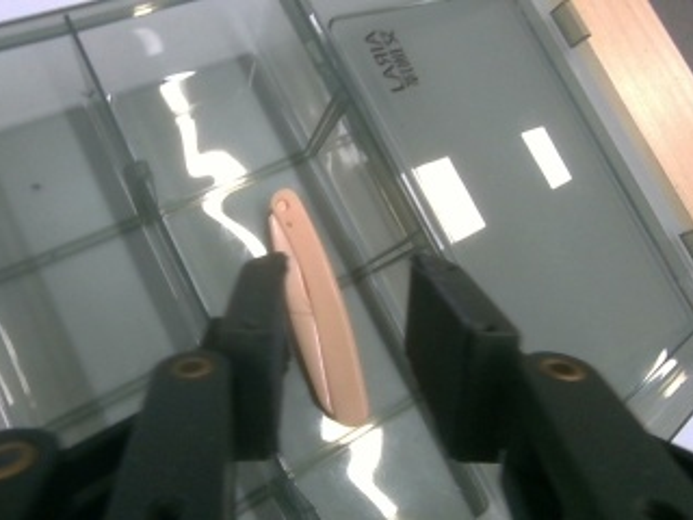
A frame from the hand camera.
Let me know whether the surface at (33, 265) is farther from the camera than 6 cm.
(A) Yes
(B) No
A

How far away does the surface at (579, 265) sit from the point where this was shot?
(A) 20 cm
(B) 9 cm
A

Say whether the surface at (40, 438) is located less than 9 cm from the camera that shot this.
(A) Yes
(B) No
A

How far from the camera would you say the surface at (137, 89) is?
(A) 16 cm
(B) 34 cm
A

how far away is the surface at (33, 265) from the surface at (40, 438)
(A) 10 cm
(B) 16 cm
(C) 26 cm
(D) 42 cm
A

